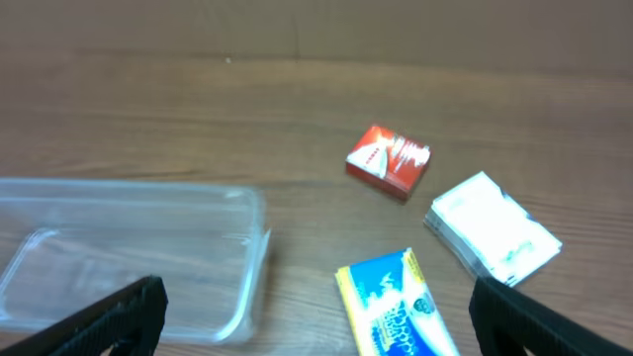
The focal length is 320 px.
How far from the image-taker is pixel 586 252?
351mm

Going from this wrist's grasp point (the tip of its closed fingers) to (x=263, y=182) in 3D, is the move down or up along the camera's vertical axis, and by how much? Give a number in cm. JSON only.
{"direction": "up", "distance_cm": 2.7}

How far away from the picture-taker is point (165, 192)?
0.324m

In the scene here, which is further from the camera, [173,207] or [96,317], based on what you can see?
[173,207]

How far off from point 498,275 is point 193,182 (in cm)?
36.9

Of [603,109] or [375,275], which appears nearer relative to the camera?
[375,275]

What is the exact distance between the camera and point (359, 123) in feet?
1.553

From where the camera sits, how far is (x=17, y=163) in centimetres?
46.1

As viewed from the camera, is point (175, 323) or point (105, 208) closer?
point (175, 323)

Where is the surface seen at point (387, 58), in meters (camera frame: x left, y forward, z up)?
(-0.123, 0.535, 0.197)

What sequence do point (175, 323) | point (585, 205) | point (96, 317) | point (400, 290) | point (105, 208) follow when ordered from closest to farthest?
point (96, 317) < point (400, 290) < point (175, 323) < point (105, 208) < point (585, 205)

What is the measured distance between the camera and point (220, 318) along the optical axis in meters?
0.331

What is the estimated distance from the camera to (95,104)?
1.719ft

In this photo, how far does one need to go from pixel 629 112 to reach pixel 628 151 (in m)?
0.082

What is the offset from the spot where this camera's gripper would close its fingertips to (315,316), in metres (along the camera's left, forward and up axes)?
(-0.002, 0.233, -0.109)

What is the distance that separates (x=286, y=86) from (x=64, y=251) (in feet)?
1.234

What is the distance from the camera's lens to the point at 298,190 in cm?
41.4

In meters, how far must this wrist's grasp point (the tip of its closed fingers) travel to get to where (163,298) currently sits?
0.045

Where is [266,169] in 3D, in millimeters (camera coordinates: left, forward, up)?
(64, 435, 10)

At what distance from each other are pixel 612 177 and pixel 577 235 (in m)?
0.110

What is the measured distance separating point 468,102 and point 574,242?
0.236m

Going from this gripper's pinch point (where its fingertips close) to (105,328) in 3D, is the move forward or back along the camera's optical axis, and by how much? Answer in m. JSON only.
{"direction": "back", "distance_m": 0.024}

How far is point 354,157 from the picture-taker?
403mm

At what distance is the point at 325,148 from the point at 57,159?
389 millimetres

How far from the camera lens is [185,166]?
443mm

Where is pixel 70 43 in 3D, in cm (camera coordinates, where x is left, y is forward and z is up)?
(46.3, 60.6, 25.5)

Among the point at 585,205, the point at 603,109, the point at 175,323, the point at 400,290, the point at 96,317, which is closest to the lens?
the point at 96,317
